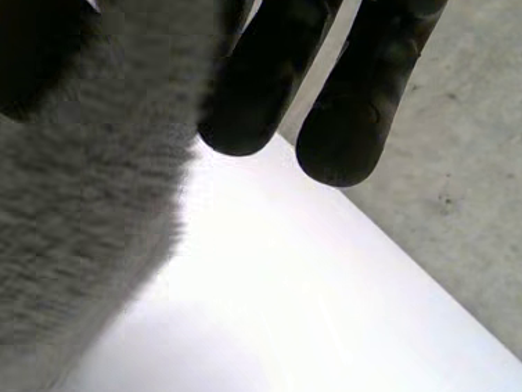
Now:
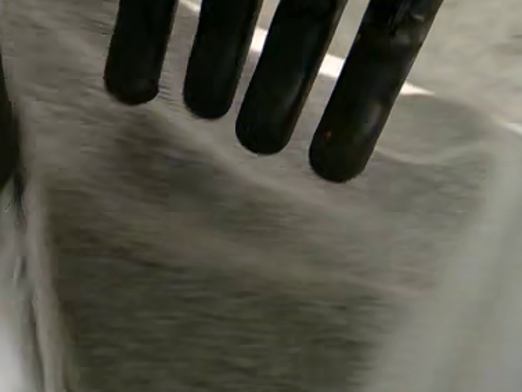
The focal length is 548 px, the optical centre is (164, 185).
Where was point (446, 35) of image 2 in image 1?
[394, 176]
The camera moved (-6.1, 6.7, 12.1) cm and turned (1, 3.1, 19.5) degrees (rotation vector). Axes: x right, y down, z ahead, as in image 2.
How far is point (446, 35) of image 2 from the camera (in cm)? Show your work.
In image 1: (394, 176)
Lens distortion: small
Corrected for the turn = (394, 176) rotated by (-1, -3.1, -19.5) degrees = (346, 116)
Disparity in x = 346 - 446 = -100 px
Pixels from centre = 346 - 164 = 182 px
Depth = (focal length · move right - pixels from centre · move ahead) / disparity = (548 · (-6.1) - 182 · 12.1) / (-100) = (-3342.8 - 2202.2) / (-100) = -5545 / (-100) = 55.5 cm
